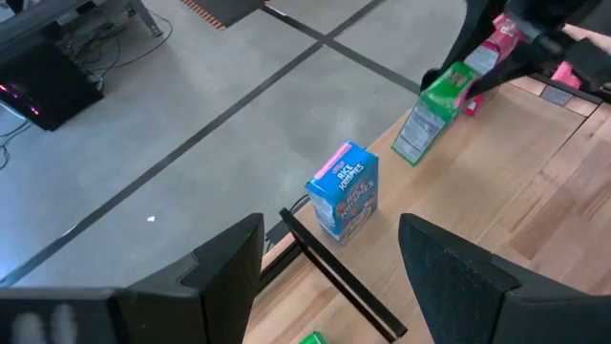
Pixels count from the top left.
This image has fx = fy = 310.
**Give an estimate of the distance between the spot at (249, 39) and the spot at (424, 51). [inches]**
My estimate is 51.6 in.

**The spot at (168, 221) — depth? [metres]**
About 1.686 m.

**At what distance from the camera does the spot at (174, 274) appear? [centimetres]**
Roughly 6.3 cm.

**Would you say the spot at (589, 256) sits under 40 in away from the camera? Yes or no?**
Yes

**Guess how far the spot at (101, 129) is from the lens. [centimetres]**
217.7 cm, roughly.

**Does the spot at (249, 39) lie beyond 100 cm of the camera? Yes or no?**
Yes

